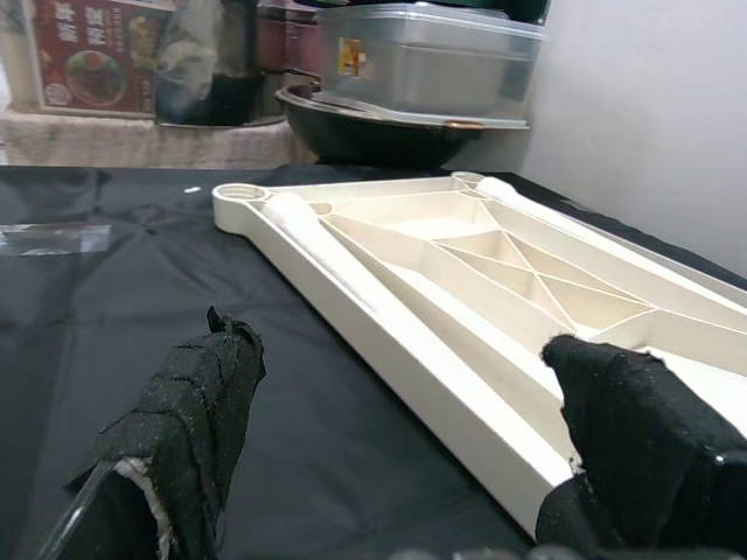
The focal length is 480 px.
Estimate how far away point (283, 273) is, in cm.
36.5
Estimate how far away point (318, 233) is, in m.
0.37
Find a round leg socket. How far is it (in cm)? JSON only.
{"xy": [238, 193], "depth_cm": 43.7}
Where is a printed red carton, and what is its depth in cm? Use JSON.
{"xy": [88, 58], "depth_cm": 73.7}
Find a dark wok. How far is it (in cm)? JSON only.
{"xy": [374, 128], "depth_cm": 65.4}
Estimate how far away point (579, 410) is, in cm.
9.2
